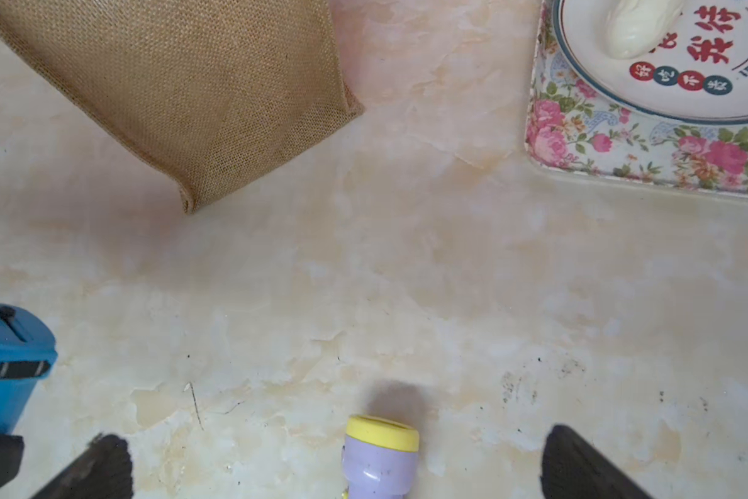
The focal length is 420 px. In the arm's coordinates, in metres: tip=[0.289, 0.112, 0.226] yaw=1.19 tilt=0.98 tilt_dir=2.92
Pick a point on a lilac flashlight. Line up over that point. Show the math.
Lilac flashlight: at (382, 443)
Going straight down, the gripper lands at: (406, 460)
Offset right in the image ~ -0.013 m
Offset up in the image ~ 0.008 m
Image right, in the arm's axes = (cos(yaw), sin(yaw)) = (cos(1.19), sin(1.19)) = (0.372, 0.928)
Image up, in the arm's axes = (-sin(yaw), cos(yaw)) = (-0.928, 0.372)
Move = offset right * image right + offset up * image up = -0.013 * (0.372, 0.928) + 0.008 * (-0.928, 0.372) = (-0.012, -0.009) m
Target = tip + move = (0.289, 0.112) + (-0.012, -0.009) = (0.277, 0.103) m
Length of the move = sqrt((-0.012)**2 + (-0.009)**2) = 0.015 m
Lined up already (within 0.02 m)? 0.015 < 0.02, so yes
